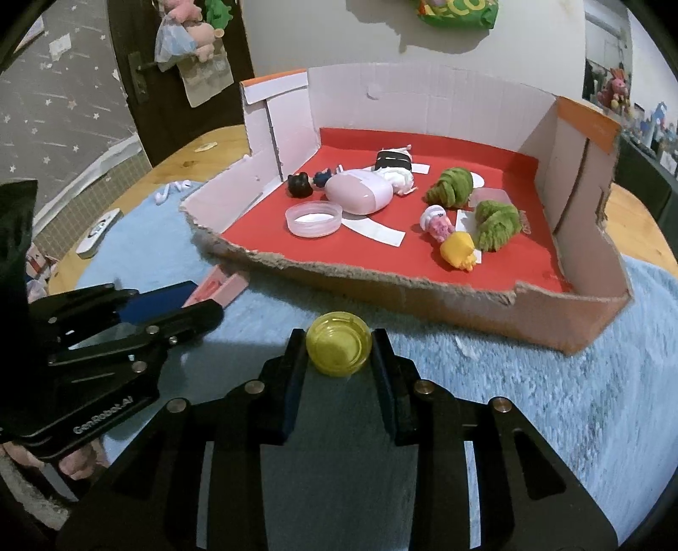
Need to know the nearer one: the yellow cap at pixel [339, 349] or the point at [188, 170].
The yellow cap at pixel [339, 349].
Depth reading at the cardboard box at pixel [424, 293]? (in m)
0.091 meters.
depth check: the point at [477, 420] vs the point at [507, 282], which is farther
The point at [507, 282].
From the cardboard box at pixel [424, 293], how far is the point at [188, 170]? (in m)
0.434 meters.
Of the point at [324, 124] and the point at [537, 248], which has the smaller depth?
The point at [537, 248].
When you look at this photo, can you tell me which of the two, the point at [197, 96] or the point at [365, 90], is positioned farther away from the camera that took it?
The point at [197, 96].
